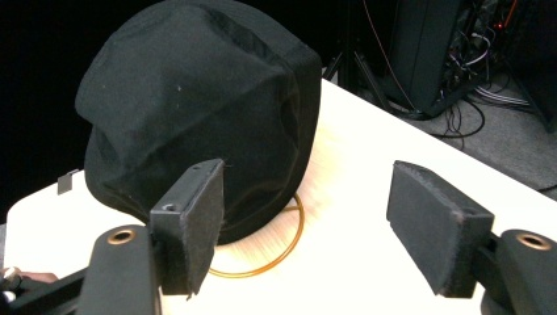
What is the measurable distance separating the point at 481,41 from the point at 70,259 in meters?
1.730

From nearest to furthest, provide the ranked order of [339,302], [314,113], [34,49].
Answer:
1. [339,302]
2. [314,113]
3. [34,49]

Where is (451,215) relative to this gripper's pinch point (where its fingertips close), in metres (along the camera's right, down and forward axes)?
(0.032, 0.007, -0.045)

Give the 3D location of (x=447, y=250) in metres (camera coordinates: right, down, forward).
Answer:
(0.041, 0.023, 0.069)

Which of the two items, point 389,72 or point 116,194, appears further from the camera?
point 389,72

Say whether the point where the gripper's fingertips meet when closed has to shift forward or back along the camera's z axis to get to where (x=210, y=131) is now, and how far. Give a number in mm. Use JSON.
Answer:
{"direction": "forward", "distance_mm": 78}

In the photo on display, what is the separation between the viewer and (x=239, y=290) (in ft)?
1.045

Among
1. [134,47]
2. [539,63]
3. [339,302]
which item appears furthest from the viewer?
[539,63]

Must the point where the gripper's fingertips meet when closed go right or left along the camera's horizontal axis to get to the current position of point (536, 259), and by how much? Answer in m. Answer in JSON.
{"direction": "right", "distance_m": 0.041}

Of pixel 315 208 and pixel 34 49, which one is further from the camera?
pixel 34 49

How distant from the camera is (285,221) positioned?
1.227 feet

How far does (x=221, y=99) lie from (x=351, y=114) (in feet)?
1.182

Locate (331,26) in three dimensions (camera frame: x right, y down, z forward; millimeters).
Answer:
(259, -631, 1376)

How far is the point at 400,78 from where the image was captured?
137.3cm

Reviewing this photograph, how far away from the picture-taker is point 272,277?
1.063 ft

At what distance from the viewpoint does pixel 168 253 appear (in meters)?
0.069

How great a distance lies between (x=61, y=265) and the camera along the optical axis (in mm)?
376

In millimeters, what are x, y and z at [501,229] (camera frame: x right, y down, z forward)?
(254, 82, 323)

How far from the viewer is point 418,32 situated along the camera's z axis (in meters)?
1.182

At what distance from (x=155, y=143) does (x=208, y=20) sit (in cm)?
9.3

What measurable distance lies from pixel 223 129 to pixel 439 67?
1.281m

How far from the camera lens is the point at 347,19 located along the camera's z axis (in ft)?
4.225

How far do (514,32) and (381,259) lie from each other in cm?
163.0

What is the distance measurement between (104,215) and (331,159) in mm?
353

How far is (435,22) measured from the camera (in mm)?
1113

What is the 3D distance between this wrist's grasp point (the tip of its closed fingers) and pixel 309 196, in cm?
29.0

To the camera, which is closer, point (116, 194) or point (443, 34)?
point (116, 194)
